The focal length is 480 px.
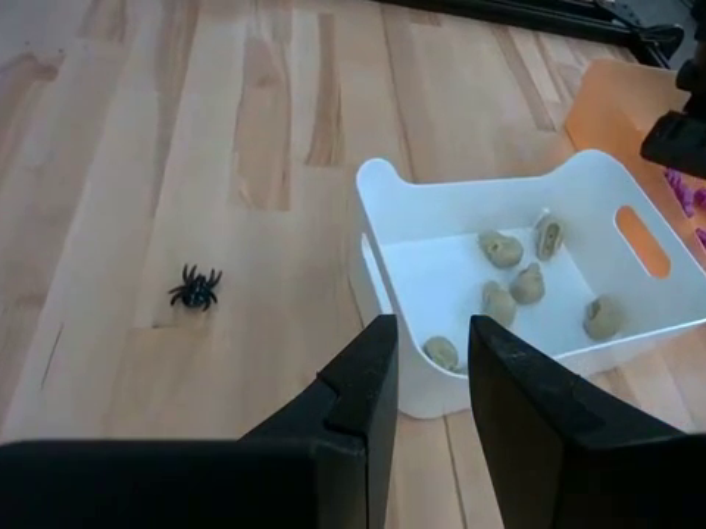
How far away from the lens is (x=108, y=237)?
1.017 ft

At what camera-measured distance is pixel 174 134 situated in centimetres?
37.0

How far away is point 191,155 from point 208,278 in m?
0.109

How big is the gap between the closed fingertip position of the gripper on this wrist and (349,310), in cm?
20.1

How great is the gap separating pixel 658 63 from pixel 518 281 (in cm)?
45.4

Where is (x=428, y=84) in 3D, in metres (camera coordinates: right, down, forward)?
(0.076, -0.179, 0.470)

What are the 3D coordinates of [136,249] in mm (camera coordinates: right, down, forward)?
(-133, -10, 308)

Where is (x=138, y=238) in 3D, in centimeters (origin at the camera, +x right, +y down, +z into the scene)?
(-13.3, -1.6, 31.3)

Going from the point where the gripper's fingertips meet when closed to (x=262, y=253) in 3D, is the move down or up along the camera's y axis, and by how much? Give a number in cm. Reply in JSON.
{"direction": "up", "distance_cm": 2.5}

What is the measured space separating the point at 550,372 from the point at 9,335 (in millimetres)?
284

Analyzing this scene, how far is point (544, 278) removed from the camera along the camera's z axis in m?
0.342

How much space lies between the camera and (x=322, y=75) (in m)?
0.447

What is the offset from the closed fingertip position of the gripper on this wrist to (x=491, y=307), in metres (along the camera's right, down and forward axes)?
(0.070, 0.010, 0.198)

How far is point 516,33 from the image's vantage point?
572mm

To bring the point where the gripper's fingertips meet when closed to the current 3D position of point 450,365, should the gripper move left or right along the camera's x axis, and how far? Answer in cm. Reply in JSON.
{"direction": "right", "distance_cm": 3.6}

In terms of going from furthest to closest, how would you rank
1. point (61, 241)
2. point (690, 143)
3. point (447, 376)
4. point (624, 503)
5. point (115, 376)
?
point (690, 143)
point (61, 241)
point (115, 376)
point (447, 376)
point (624, 503)

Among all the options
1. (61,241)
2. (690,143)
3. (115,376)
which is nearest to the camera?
(115,376)

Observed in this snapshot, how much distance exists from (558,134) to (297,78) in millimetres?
258

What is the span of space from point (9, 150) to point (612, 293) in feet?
1.380

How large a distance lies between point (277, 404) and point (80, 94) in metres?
0.284

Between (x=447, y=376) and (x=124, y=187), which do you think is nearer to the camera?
(x=447, y=376)

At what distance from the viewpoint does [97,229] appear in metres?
0.312

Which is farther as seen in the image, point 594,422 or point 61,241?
point 61,241

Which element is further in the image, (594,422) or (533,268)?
(533,268)

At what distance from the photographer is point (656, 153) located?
0.344 m

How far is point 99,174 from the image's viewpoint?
0.337 meters

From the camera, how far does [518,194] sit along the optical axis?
0.335 meters
